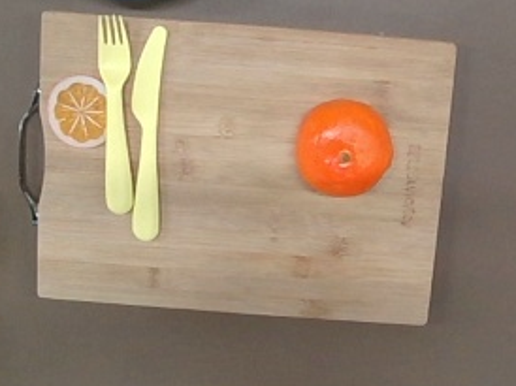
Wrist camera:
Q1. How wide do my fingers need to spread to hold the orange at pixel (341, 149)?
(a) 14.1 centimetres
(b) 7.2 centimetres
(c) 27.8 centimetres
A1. b

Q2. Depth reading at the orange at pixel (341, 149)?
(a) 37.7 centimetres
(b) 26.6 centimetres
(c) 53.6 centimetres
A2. c

